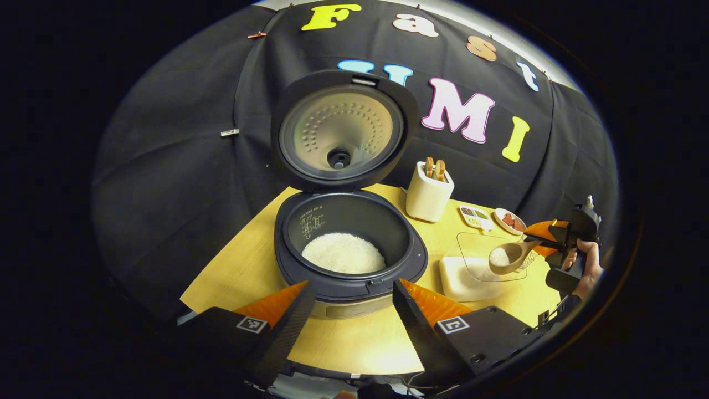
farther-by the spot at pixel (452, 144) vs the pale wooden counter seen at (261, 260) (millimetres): 338
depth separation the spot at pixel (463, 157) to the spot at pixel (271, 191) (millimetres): 224
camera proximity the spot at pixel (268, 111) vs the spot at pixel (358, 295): spot at pixel (358, 295)
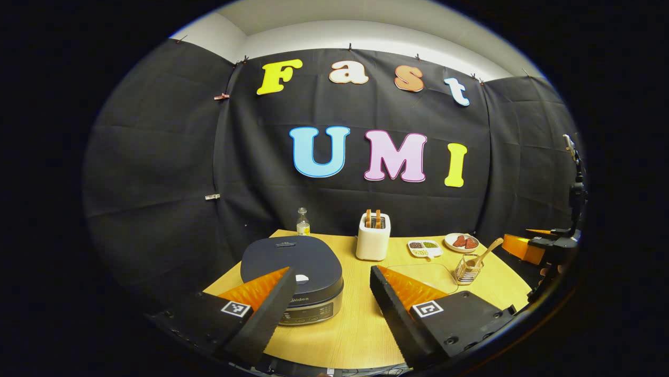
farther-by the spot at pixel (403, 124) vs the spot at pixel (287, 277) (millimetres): 683
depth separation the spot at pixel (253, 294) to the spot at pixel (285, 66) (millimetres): 724
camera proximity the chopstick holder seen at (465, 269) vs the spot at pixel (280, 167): chopstick holder seen at (465, 269)
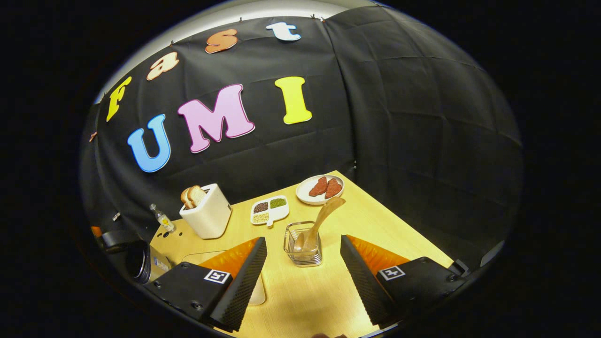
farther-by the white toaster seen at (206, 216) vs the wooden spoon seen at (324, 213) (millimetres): 157
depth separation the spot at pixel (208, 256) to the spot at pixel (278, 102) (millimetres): 333
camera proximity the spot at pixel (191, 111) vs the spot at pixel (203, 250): spot at pixel (203, 250)
